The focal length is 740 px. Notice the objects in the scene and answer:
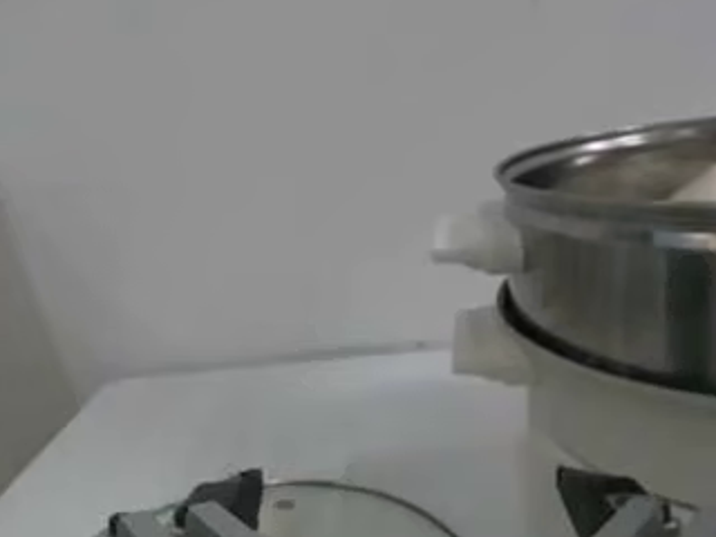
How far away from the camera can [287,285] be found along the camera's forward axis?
74.5 centimetres

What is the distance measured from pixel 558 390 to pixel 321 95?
43.2cm

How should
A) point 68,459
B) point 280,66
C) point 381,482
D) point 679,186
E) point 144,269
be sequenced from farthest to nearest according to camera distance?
point 144,269 > point 280,66 > point 68,459 > point 381,482 > point 679,186

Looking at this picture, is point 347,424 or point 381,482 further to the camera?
point 347,424

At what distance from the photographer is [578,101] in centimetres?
67.7

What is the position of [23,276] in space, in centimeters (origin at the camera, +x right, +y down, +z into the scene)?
(-34.3, 0.9, 76.1)

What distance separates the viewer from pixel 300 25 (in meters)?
0.678

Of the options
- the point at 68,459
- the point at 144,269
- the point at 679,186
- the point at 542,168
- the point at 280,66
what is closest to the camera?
the point at 542,168

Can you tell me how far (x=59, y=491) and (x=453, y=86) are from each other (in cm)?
48.0

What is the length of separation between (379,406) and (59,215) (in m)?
0.376

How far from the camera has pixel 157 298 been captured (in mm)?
758

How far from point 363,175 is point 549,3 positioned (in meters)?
0.225

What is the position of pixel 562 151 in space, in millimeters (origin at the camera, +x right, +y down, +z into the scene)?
(127, -72, 457)

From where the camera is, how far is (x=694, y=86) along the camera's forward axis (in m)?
0.663

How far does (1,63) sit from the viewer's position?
0.708 meters

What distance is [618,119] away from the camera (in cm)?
67.8

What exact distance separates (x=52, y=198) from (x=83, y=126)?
8.0 centimetres

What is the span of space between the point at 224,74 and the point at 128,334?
0.931 feet

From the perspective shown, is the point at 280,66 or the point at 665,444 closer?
the point at 665,444

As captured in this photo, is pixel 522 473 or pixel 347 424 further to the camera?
pixel 347 424

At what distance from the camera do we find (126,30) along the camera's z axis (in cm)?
69.1

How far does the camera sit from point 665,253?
270 mm

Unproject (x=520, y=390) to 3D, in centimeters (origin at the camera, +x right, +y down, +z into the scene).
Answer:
(14.0, 10.5, 62.5)
